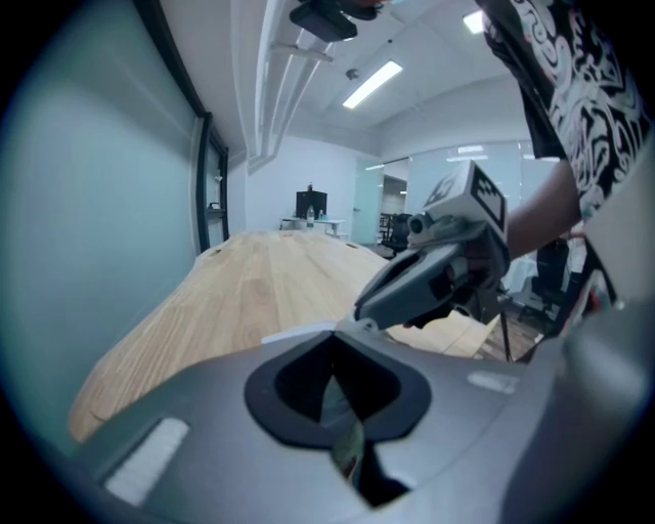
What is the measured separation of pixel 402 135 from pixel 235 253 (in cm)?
461.1

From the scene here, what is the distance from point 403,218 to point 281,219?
2.609 metres

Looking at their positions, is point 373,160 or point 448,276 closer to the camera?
point 448,276

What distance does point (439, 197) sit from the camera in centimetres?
13.0

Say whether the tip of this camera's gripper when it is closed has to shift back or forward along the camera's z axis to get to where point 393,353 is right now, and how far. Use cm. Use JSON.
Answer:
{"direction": "back", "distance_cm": 4.5}

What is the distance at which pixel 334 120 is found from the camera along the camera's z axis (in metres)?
3.269

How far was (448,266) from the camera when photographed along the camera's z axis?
0.328 ft

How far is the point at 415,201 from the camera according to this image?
10.668 feet

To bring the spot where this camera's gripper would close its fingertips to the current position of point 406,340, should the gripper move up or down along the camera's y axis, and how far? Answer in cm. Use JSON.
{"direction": "down", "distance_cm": 7.7}

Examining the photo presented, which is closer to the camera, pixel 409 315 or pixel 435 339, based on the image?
pixel 409 315

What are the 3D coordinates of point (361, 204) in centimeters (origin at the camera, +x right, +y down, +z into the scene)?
(94.6, -150.4, 421.3)

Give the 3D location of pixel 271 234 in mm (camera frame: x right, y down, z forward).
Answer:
(-434, -168, 1129)

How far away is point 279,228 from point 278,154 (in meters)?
1.753

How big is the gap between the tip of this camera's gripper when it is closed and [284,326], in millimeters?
154

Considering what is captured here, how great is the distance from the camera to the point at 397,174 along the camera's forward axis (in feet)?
13.064

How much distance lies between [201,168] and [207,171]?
0.492 metres

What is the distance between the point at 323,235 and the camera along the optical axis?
121.7 cm

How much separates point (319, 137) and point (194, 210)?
11.575 ft

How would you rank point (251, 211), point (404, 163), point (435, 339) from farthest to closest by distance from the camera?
point (404, 163), point (251, 211), point (435, 339)

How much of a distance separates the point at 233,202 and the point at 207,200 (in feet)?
2.059

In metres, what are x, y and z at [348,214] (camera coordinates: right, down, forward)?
(0.547, -1.170, 4.134)

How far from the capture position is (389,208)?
4479mm

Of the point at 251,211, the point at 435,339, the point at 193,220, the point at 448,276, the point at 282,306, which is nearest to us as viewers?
the point at 448,276

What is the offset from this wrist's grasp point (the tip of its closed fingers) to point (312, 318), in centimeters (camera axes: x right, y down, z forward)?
(-3.5, 5.4, 14.4)

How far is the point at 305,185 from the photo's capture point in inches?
137.27

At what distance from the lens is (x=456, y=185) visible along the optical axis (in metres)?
0.104
